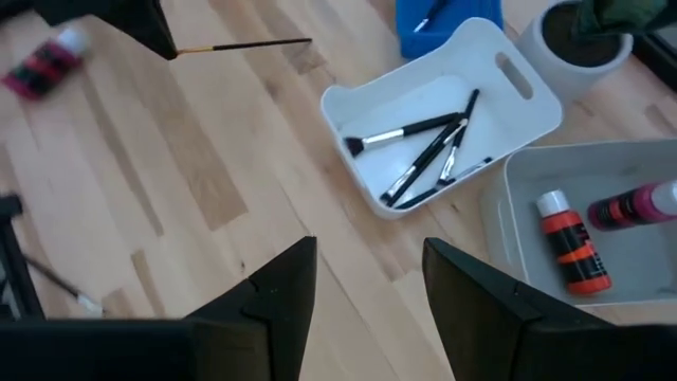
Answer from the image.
### The white tray located at [421, 91] is the target. Which way does the pink bottle located at [642, 206] have to move in the image to reach it, right or left?
left

### which direction should the gripper slide sideways so it gets farther from the red bottle located at [586, 276]?
left

### down or up in the image to bring the gripper closer to the white tray located at [421, 91]?
up

### Quick one: in the image, is the pink bottle located at [642, 206] down or up from the red bottle located at [586, 276]?
up

